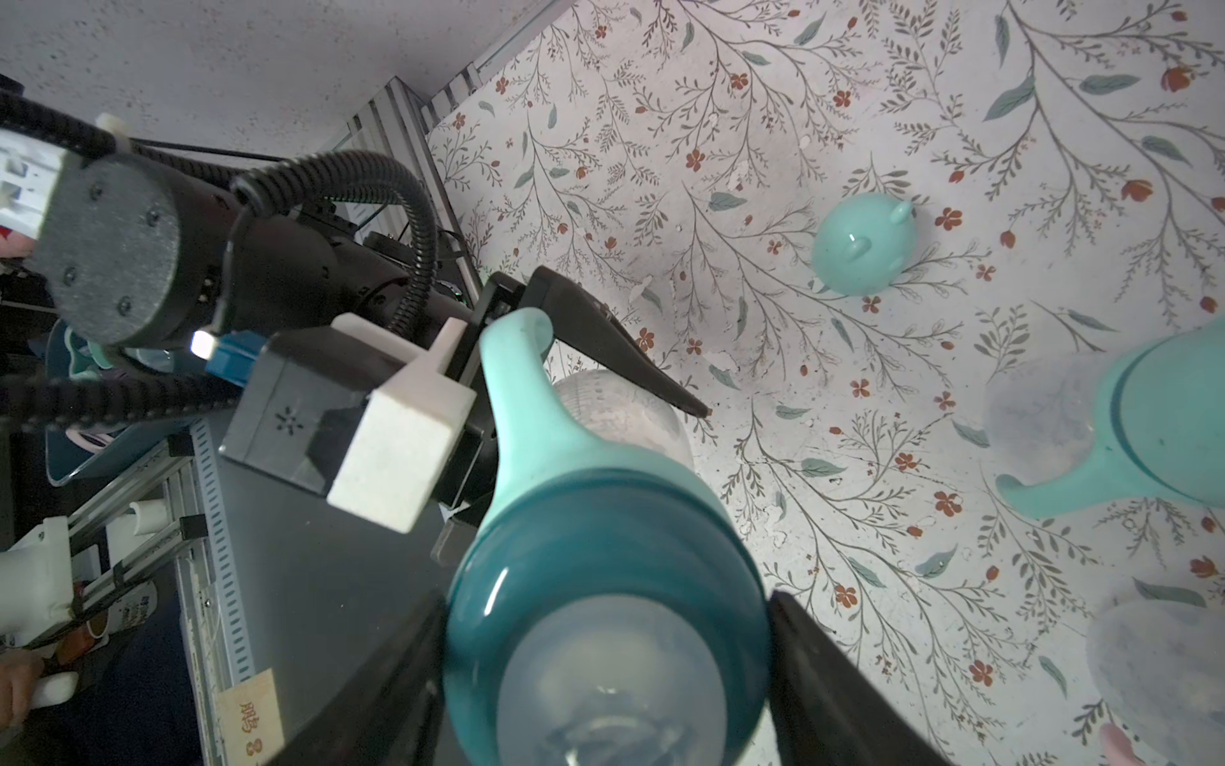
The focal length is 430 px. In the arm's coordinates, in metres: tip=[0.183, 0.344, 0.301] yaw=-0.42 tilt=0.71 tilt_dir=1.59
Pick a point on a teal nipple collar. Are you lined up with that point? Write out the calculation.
Teal nipple collar: at (596, 529)
Going straight down, the gripper lands at: (610, 619)
Error right in the image: about 0.005 m, after correcting for the viewing angle (in raw pixels, the point is left of the landing spot)
Error up in the image: about 0.022 m
Image right, in the arm's axes = (cos(yaw), sin(yaw)) = (cos(-0.42), sin(-0.42)) = (0.913, -0.408)
Image up, in the arm's axes = (-sin(yaw), cos(yaw)) = (0.408, 0.913)
Move = error right * image right + error up * image up = 0.005 * (0.913, -0.408) + 0.022 * (0.408, 0.913) = (0.014, 0.018) m
New position = tip + move = (0.183, 0.344) + (0.014, 0.018) = (0.197, 0.362) m
Length of the move = sqrt(0.014^2 + 0.018^2) = 0.023 m
Lined up (within 0.02 m)? 0.023 >= 0.02, so no
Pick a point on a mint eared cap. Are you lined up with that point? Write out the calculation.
Mint eared cap: at (863, 244)
Going straight down, the gripper lands at: (610, 619)
Error right in the image: about 0.105 m
Error up in the image: about 0.170 m
Image right, in the arm's axes = (cos(yaw), sin(yaw)) = (cos(-0.42), sin(-0.42)) = (0.913, -0.408)
Image up, in the arm's axes = (-sin(yaw), cos(yaw)) = (0.408, 0.913)
Move = error right * image right + error up * image up = 0.105 * (0.913, -0.408) + 0.170 * (0.408, 0.913) = (0.165, 0.112) m
New position = tip + move = (0.183, 0.344) + (0.165, 0.112) = (0.348, 0.456) m
Length of the move = sqrt(0.165^2 + 0.112^2) = 0.199 m
Lined up (within 0.02 m)? 0.199 >= 0.02, so no
